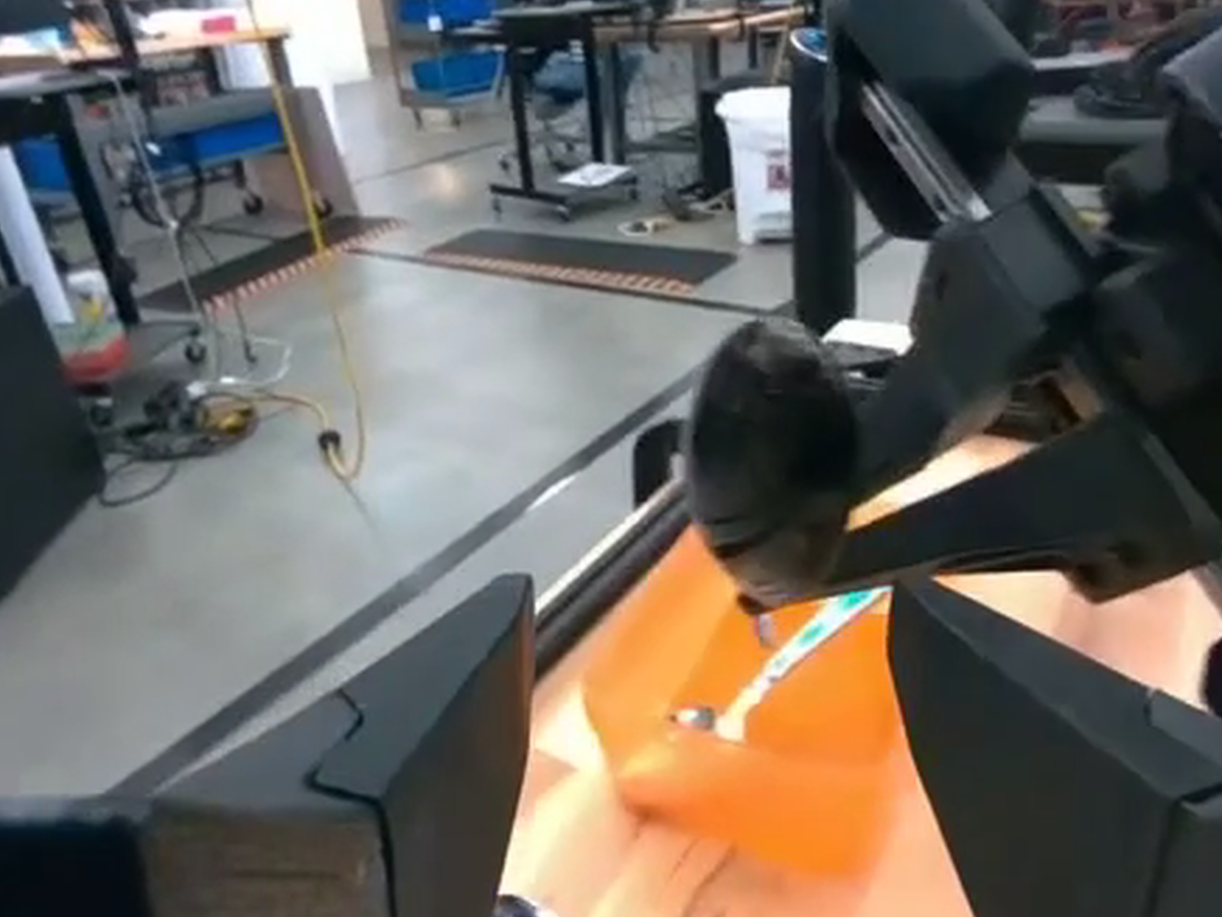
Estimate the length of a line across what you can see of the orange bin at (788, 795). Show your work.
Actual size ≈ 13.8 cm
Edges: (604, 649), (891, 753)
Size in the image = √((891 - 604)² + (753 - 649)²) = 305 px
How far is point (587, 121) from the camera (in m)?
5.105
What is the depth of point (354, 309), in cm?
362.4
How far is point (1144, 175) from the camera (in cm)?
15.7
